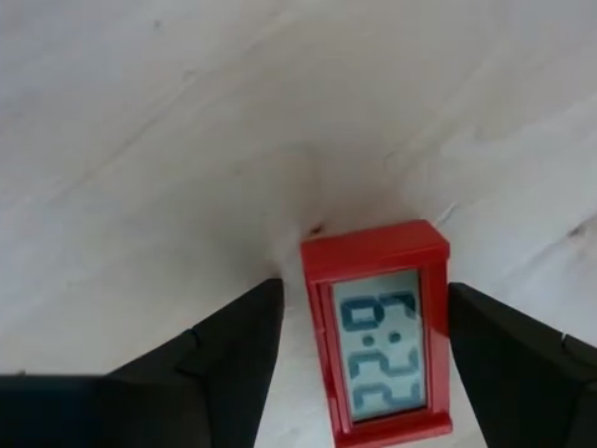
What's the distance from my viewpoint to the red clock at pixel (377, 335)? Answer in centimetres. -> 10.0
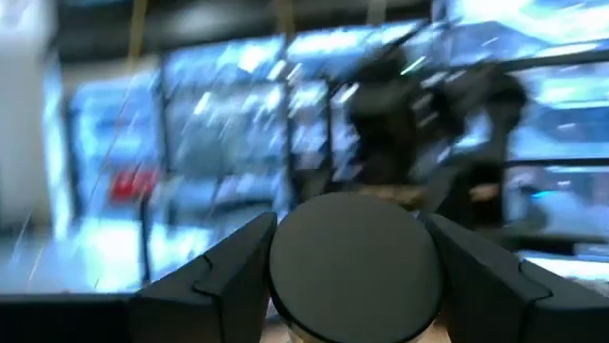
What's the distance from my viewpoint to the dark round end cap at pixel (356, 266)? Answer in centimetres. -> 8.8
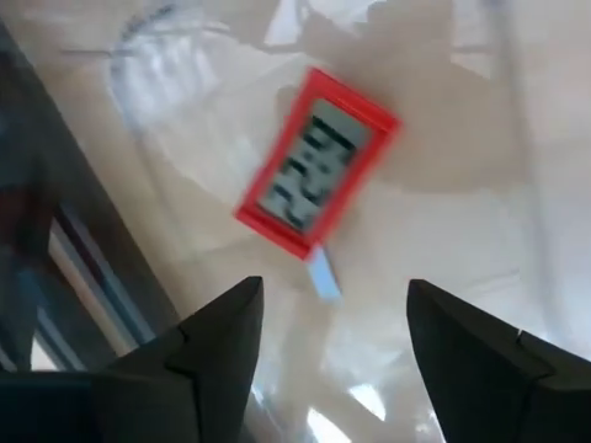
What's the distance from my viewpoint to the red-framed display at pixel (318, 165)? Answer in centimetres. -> 14.1
